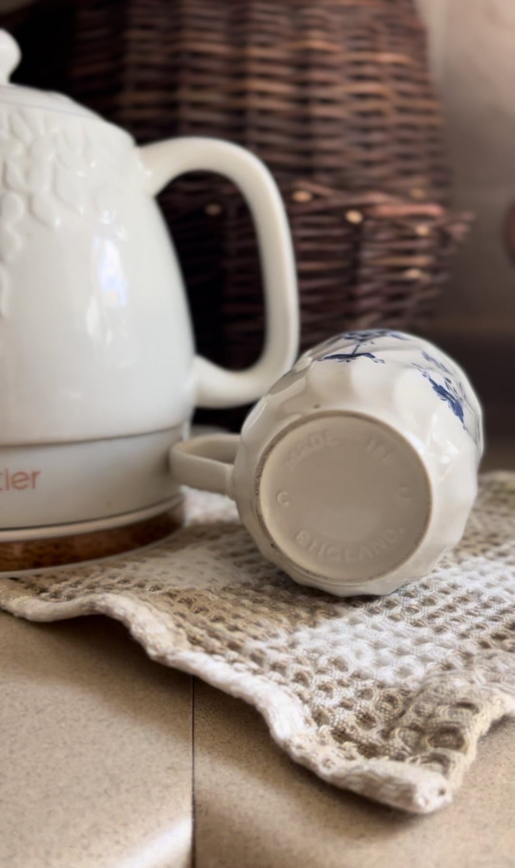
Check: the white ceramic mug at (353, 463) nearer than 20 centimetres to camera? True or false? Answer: false
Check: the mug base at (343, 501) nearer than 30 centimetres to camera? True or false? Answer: false
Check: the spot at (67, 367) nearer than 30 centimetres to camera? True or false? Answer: false
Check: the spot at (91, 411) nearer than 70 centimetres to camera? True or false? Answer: true
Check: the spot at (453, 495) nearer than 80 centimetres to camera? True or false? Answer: true
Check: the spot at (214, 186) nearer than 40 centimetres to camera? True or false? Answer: false
